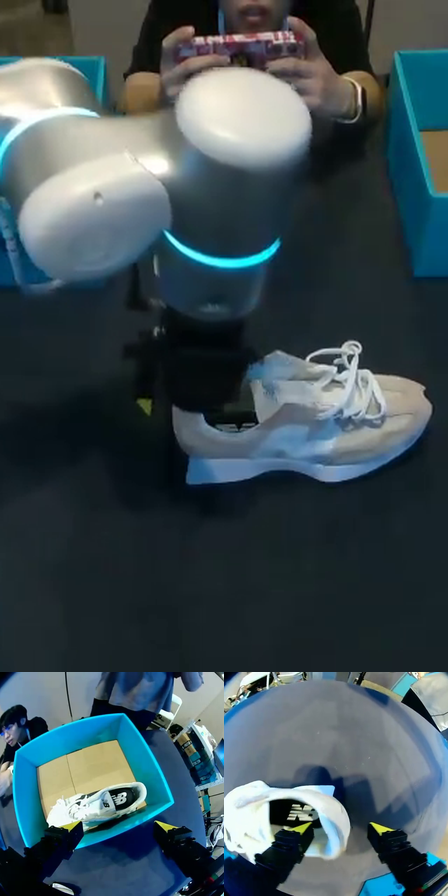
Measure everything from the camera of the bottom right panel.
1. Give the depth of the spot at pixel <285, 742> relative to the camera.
I'd say 173 mm.
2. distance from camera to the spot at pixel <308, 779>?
179 mm.
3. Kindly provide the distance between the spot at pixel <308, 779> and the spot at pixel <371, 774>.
125 mm
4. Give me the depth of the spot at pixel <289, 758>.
175 mm, roughly.
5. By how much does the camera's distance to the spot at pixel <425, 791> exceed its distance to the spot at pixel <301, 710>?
I'd say 40 mm.
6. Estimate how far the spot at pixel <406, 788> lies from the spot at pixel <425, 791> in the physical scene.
~105 mm
